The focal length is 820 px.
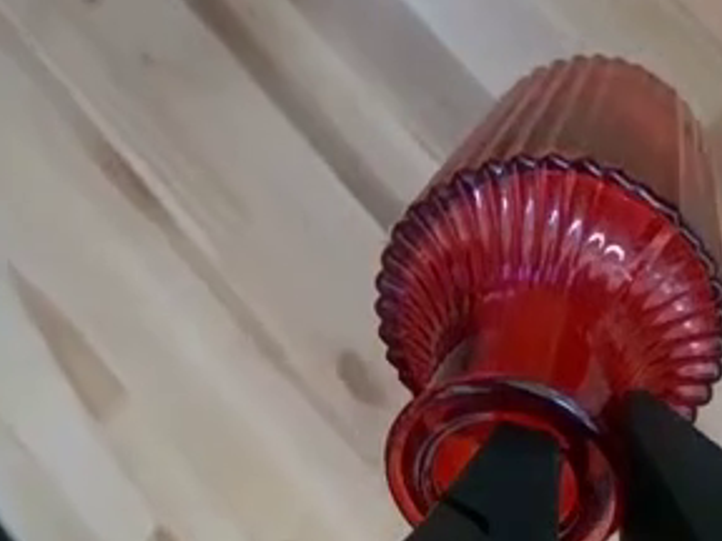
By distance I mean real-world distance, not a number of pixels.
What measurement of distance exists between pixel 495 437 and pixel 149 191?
428 millimetres

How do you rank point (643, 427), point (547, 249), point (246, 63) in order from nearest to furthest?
1. point (643, 427)
2. point (547, 249)
3. point (246, 63)

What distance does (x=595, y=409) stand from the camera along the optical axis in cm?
9.7

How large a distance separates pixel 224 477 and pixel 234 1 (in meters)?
0.264

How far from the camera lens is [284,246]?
1.497 ft

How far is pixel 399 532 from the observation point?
17.21 inches

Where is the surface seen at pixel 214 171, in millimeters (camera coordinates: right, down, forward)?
(-78, -54, 472)

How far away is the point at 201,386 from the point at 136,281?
0.072m

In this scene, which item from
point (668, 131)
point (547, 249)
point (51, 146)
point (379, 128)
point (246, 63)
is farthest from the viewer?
point (51, 146)

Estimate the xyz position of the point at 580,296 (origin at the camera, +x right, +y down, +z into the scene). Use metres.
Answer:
(0.033, 0.004, 0.119)

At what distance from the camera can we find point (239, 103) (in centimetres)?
46.3

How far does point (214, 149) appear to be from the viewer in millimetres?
471

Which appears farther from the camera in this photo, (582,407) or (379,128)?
(379,128)

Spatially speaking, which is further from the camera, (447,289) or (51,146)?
(51,146)

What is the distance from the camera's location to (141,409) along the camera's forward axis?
19.79 inches

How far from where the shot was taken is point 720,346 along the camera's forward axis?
12.3cm

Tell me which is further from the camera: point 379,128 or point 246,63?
point 246,63

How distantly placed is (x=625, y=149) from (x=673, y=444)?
0.208 ft

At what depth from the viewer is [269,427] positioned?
18.39 inches

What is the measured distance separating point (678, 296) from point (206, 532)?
420mm

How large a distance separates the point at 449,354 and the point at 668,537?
50 millimetres

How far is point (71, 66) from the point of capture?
508 millimetres

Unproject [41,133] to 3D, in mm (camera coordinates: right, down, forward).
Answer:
(-184, -80, 520)
